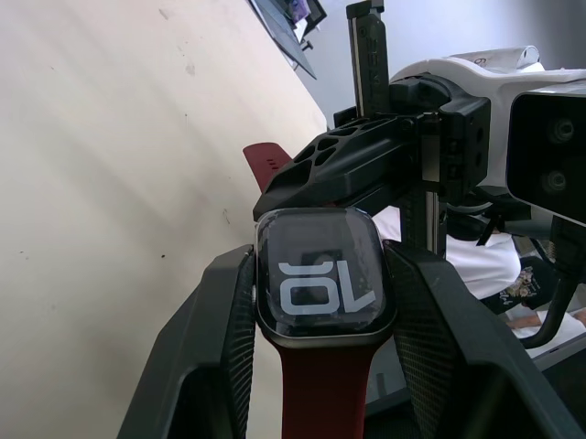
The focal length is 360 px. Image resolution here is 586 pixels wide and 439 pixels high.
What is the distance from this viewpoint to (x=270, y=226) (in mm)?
98

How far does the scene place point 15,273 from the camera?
10.1 cm

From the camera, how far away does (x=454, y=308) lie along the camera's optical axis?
6.5cm

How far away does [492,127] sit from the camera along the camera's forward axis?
140 mm

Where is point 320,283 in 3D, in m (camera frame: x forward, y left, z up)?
(0.084, -0.007, -0.015)

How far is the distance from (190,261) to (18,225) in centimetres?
6.6

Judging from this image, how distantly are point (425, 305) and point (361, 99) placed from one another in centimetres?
10.0

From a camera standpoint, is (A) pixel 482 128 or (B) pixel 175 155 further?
(B) pixel 175 155

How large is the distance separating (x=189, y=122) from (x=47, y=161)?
0.099m

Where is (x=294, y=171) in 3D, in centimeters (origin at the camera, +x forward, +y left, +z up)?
(12.0, 0.0, 1.6)

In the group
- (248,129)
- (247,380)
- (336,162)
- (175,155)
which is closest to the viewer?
(247,380)

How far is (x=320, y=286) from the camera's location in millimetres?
84

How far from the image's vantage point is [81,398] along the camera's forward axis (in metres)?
0.100

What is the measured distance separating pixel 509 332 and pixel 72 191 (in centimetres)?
13.6

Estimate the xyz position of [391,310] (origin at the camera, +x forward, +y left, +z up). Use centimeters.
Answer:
(8.0, -2.2, -2.0)

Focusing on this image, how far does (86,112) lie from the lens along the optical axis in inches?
5.89

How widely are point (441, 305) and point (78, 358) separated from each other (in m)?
0.101

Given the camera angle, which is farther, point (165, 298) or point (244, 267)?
point (165, 298)

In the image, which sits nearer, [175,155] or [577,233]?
[577,233]

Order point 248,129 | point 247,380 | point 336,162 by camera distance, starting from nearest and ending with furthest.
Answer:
point 247,380 → point 336,162 → point 248,129

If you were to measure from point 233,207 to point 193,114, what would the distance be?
2.52 inches

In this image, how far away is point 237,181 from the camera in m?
0.227

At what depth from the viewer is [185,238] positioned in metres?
0.164
